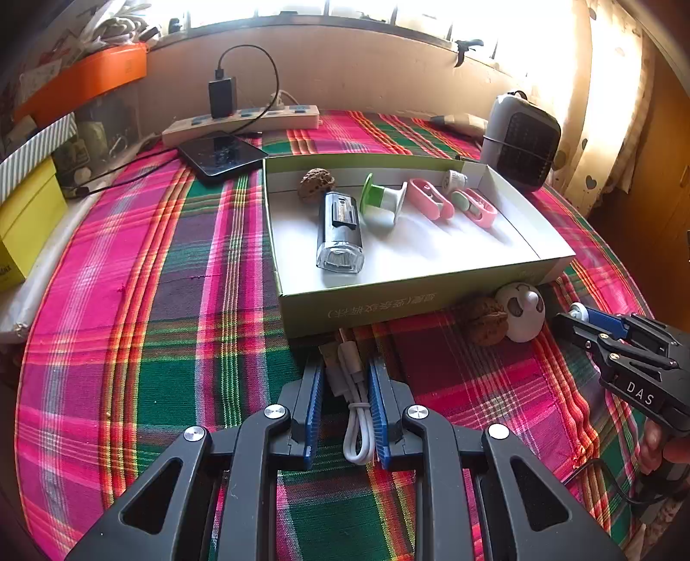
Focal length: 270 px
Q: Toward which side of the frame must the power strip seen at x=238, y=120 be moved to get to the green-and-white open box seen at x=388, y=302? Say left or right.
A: right
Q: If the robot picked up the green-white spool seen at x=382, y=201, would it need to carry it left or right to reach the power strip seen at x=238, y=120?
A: left
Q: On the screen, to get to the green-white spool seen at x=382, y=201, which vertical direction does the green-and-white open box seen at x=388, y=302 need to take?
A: up
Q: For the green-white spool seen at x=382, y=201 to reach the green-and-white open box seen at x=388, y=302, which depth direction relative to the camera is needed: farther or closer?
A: closer
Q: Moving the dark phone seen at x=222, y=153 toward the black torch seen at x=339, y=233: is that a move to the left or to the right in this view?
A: right
